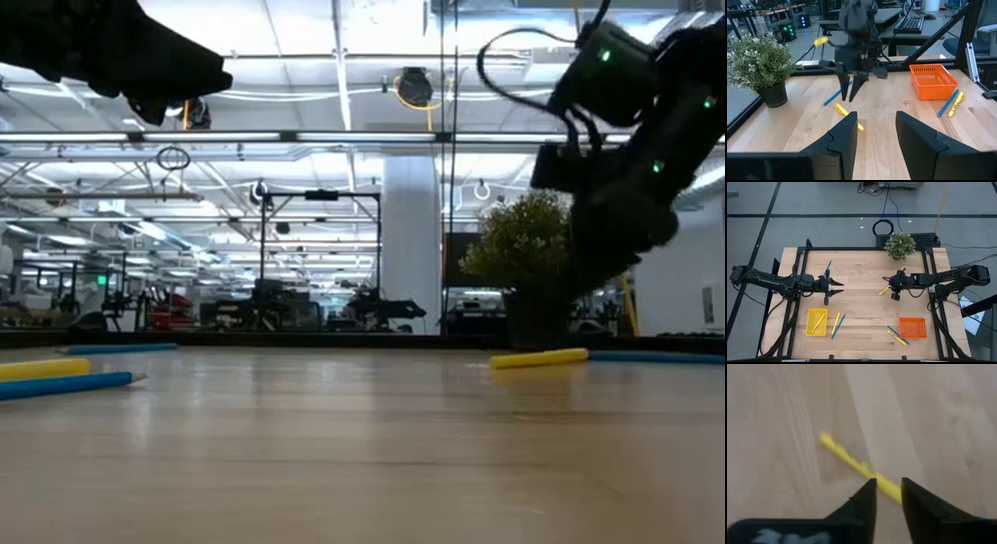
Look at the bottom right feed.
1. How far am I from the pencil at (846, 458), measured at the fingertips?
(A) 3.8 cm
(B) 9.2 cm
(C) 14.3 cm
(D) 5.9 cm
(D) 5.9 cm
